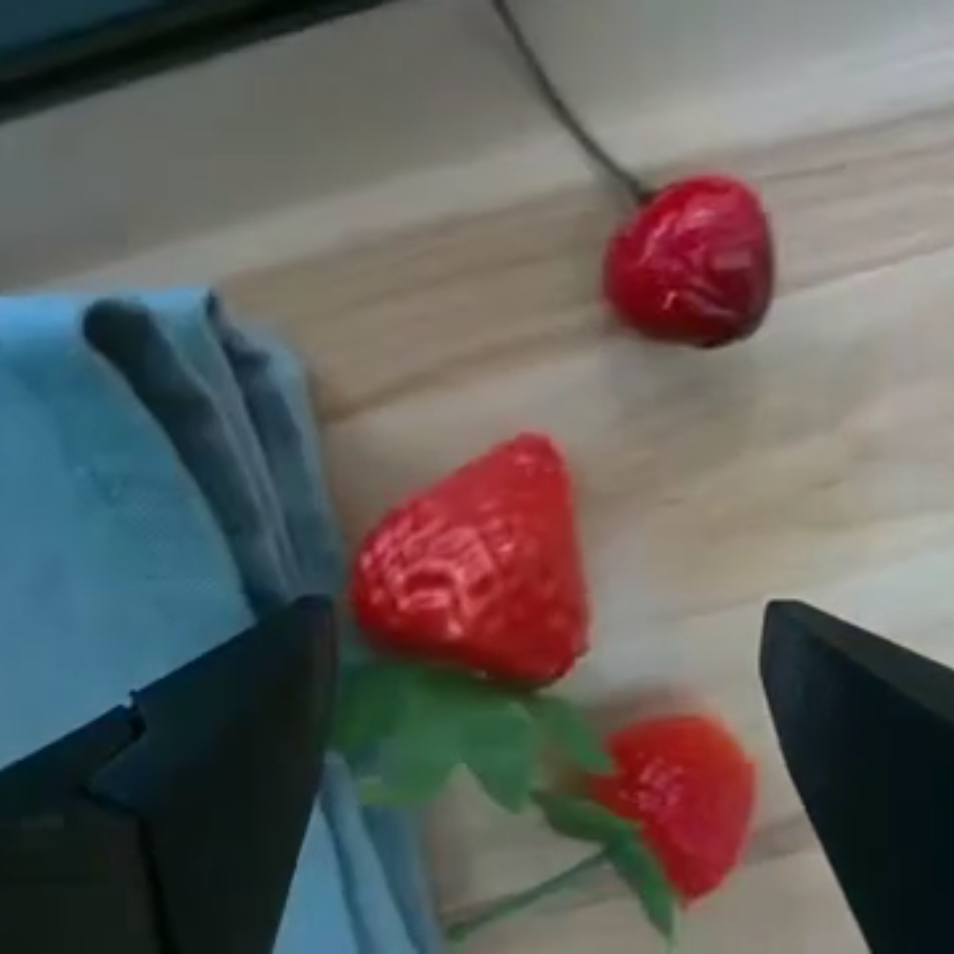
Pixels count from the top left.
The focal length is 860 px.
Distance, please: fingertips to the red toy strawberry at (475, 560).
0.6 in
